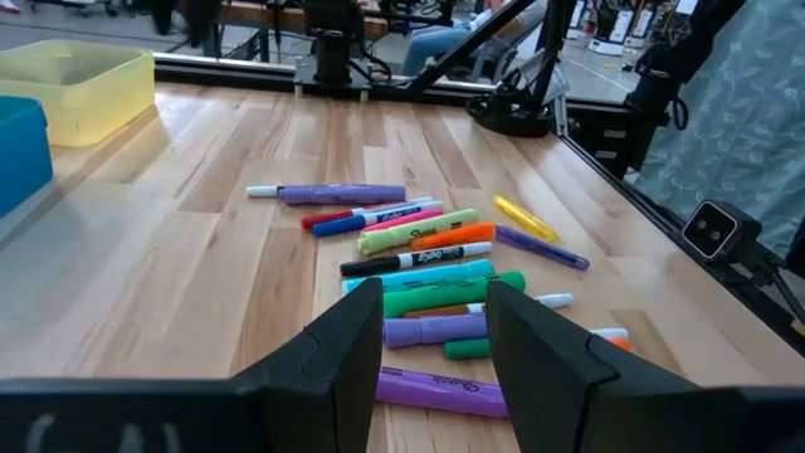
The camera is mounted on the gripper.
how far do I still have to push forward to be even with the markers @ <428, 272>
[millimetres] Format: JSON -> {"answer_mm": 187}
